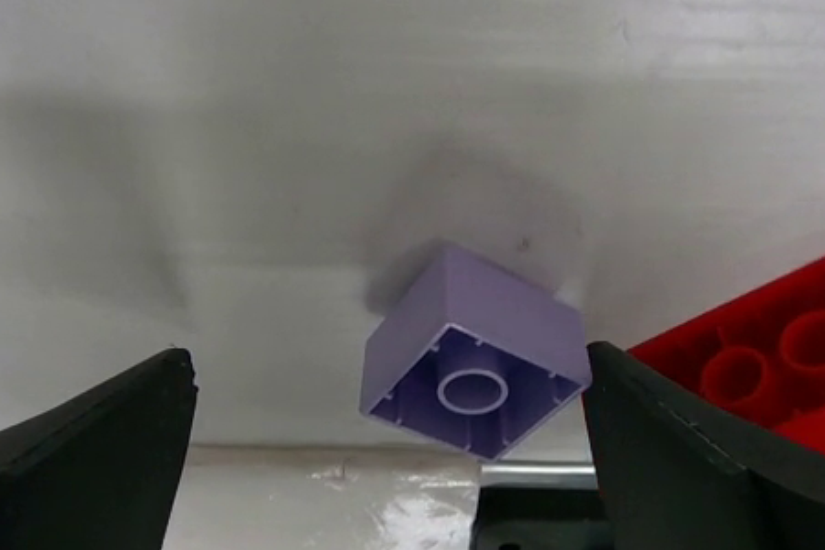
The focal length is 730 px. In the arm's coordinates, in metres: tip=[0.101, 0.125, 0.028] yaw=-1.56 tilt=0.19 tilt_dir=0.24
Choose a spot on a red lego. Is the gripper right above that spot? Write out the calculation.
Red lego: pixel (818, 356)
Where the gripper would land: (387, 359)
Gap right in the picture ~ 0.081 m
Gap up in the picture ~ 0.011 m
Picture right, in the arm's axes = (cos(yaw), sin(yaw)) = (cos(-1.56), sin(-1.56)) = (0.011, -1.000)
Picture up, in the arm's axes = (-sin(yaw), cos(yaw)) = (1.000, 0.011)
Move = gap right * picture right + gap up * picture up = 0.081 * (0.011, -1.000) + 0.011 * (1.000, 0.011) = (0.012, -0.081) m
Goal = tip + move = (0.101, 0.125) + (0.012, -0.081) = (0.113, 0.044) m
Length of the move = sqrt(0.012**2 + (-0.081)**2) = 0.082 m
Lined up (within 0.02 m)? 0.082 >= 0.02, so no
